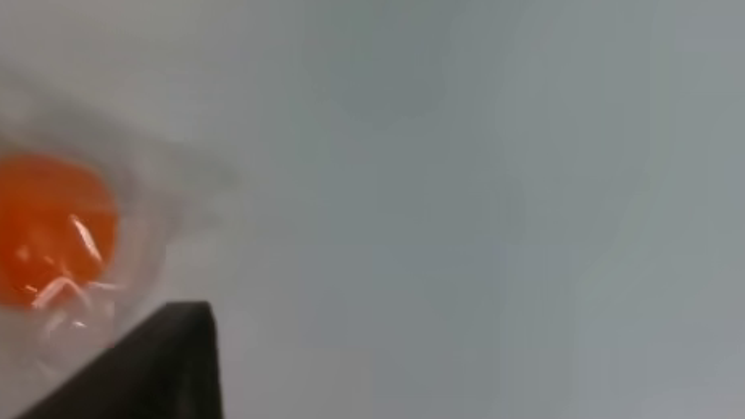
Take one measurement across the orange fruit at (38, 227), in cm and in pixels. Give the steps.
True size ≈ 8.4 cm
Edge pixels: (38, 153), (38, 306)
Size in pixels = 306 - 153 = 153 px
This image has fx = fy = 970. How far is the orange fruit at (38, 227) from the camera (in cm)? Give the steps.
Distance from the camera = focal length · true size / size in pixels = 970 · 8.4 / 153 = 53.3 cm
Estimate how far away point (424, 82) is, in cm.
57.1
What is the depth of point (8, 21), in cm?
57.8
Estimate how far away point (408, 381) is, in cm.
49.3
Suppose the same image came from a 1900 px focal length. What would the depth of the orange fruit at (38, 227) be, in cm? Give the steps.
Distance from the camera = focal length · true size / size in pixels = 1900 · 8.4 / 153 = 104.3 cm
